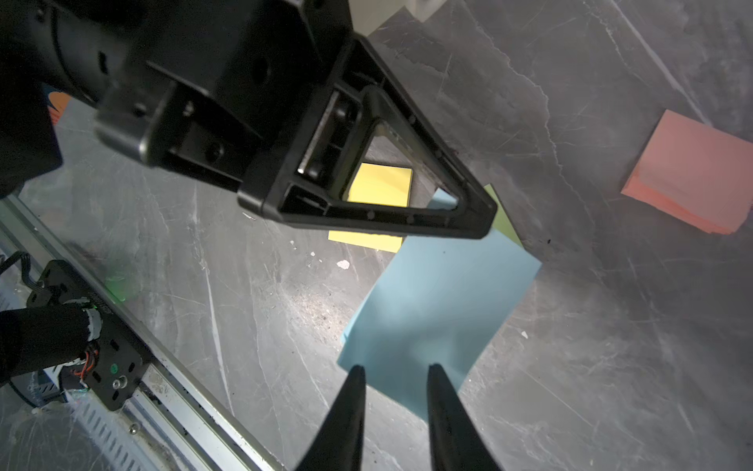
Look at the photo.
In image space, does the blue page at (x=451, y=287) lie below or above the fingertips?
above
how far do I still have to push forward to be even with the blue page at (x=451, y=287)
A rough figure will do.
around 2 centimeters
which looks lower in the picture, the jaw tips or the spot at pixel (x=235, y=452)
the spot at pixel (x=235, y=452)
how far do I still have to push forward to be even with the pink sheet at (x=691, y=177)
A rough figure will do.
around 14 centimeters
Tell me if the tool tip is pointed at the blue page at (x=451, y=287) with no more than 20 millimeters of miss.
no
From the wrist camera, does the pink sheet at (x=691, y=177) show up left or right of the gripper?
right
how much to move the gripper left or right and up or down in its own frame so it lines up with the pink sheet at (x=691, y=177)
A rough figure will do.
right: 24 centimeters; up: 3 centimeters
